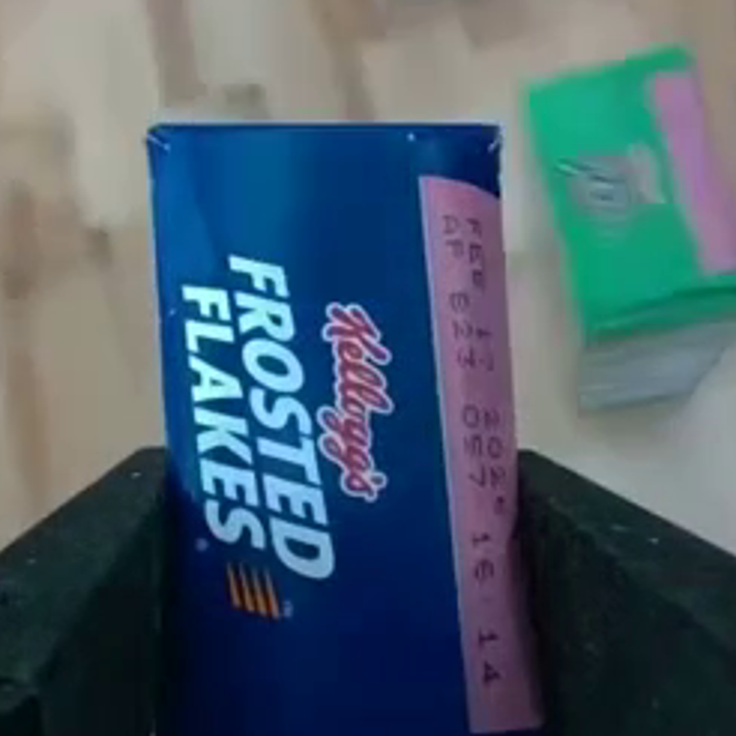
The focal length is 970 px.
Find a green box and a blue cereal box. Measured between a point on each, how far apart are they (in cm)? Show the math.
Green box: pixel (644, 204), depth ≈ 23.6 cm
Blue cereal box: pixel (351, 698), depth ≈ 8.5 cm
Difference in the image plane ≈ 10.7 cm
Depth difference = 23.6 - 8.5 = 15.1 cm
Total distance = sqrt(difference in the image plane^2 + depth difference^2) = sqrt(10.7^2 + 15.1^2) = 18.5 cm
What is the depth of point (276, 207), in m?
0.095
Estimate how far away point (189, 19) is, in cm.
43.5
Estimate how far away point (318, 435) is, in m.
0.091
